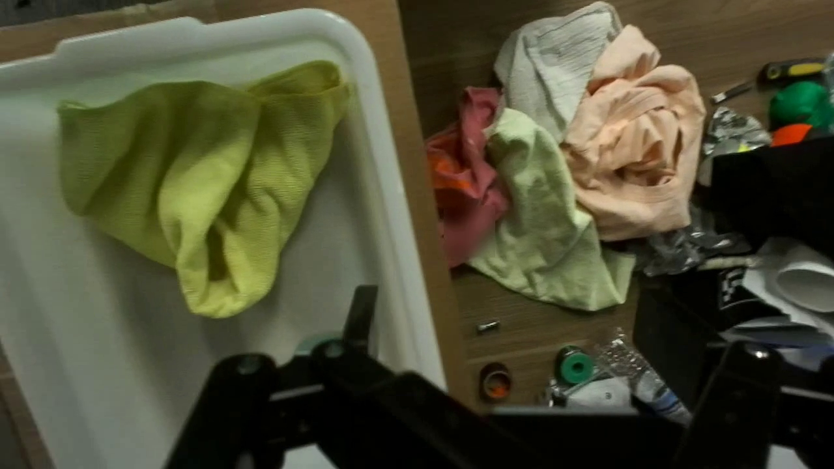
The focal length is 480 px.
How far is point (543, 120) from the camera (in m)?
0.600
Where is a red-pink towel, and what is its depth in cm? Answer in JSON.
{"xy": [479, 156], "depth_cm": 60.5}
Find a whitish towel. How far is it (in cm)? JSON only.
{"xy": [554, 71], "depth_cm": 59.5}
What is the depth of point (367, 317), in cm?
13.4
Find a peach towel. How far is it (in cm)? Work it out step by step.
Position in the image: (642, 130)
Edge pixels: (616, 240), (647, 40)
Apparent size = √((647 - 616)² + (240 - 40)²) = 202 px
True size ≈ 26.3 cm
Distance = focal length × true size / apparent size = 480 × 26.3 / 202 = 62.5 cm
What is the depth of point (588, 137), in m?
0.592
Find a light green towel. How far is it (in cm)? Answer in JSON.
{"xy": [541, 208], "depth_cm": 62.1}
